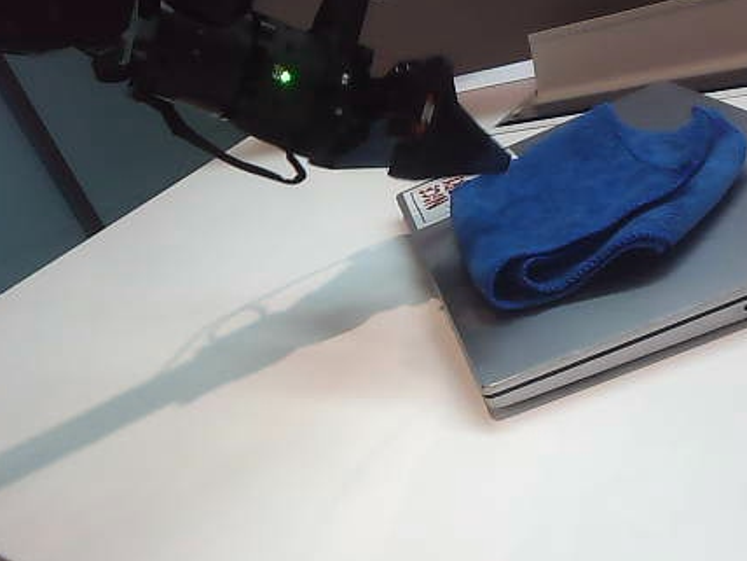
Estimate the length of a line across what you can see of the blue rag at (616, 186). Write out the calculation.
Actual size ≈ 17.2 cm
Endpoints: (468, 272), (729, 123)
Apparent size = √((729 − 468)² + (272 − 123)²) = 301 px
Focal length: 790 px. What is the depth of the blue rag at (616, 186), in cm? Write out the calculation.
Distance = focal length × actual size ÷ apparent size = 790 × 17.2 ÷ 301 = 45.1 cm
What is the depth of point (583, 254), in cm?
39.7
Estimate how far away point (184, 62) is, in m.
0.38
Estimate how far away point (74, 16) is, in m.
0.35
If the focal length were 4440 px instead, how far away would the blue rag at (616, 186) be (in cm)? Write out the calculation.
Distance = focal length × actual size ÷ apparent size = 4440 × 17.2 ÷ 301 = 253.7 cm
